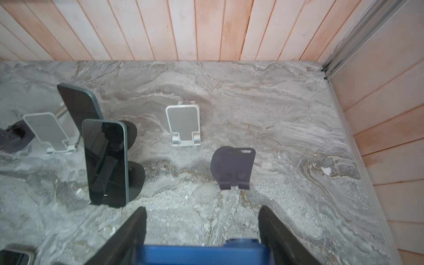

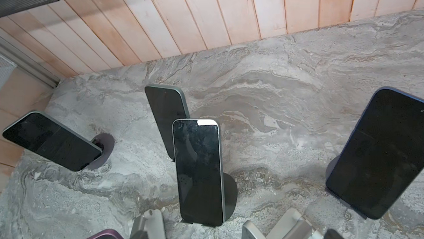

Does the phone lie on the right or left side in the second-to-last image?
left
